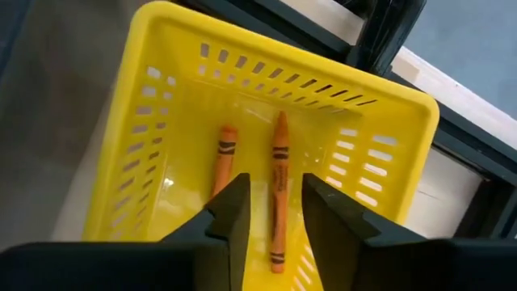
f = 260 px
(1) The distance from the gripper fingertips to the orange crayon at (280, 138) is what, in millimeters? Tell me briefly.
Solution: The orange crayon at (280, 138) sits 42mm from the gripper's fingertips.
